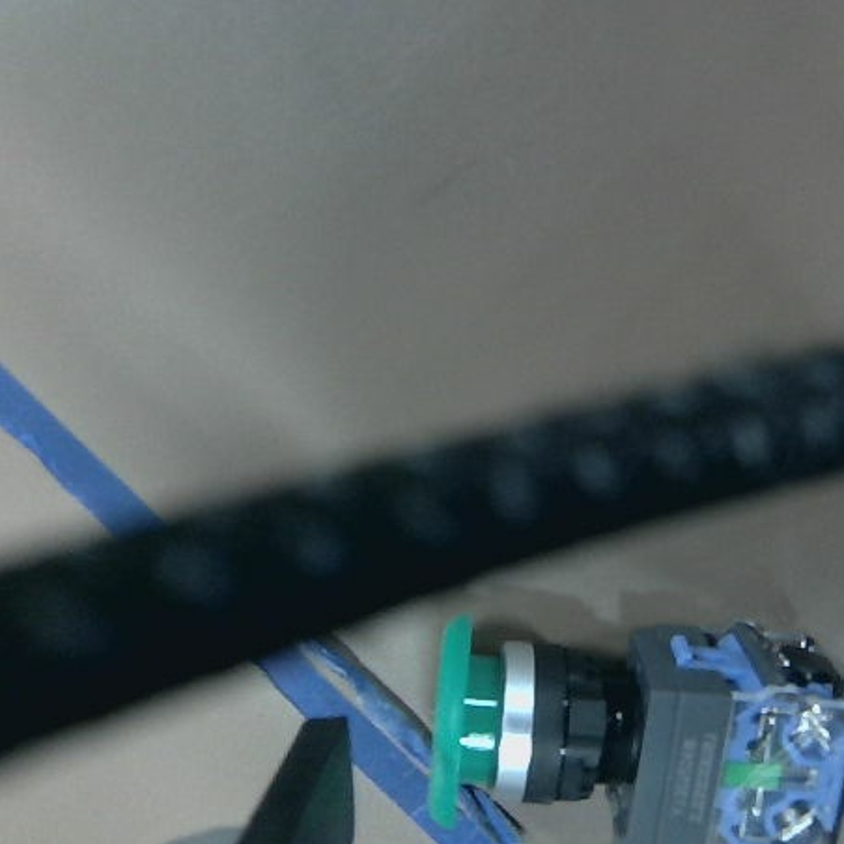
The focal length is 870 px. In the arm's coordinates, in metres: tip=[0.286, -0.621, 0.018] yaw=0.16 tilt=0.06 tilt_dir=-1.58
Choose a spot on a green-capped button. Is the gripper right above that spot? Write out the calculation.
Green-capped button: at (637, 757)
Going straight down, the gripper lands at: (607, 724)
Offset right in the image ≈ 0.006 m
Offset up in the image ≈ -0.006 m
Image right, in the arm's axes = (cos(yaw), sin(yaw)) = (cos(0.16), sin(0.16)) = (0.987, 0.159)
Image up, in the arm's axes = (-sin(yaw), cos(yaw)) = (-0.159, 0.987)
Move = offset right × image right + offset up × image up = 0.006 × (0.987, 0.159) + (-0.006) × (-0.159, 0.987) = (0.007, -0.005) m
Target = tip + move = (0.286, -0.621) + (0.007, -0.005) = (0.293, -0.626) m
Length of the move = √(0.007² + (-0.005)²) = 0.009 m
Lined up (within 0.02 m)? 0.009 < 0.02, so yes
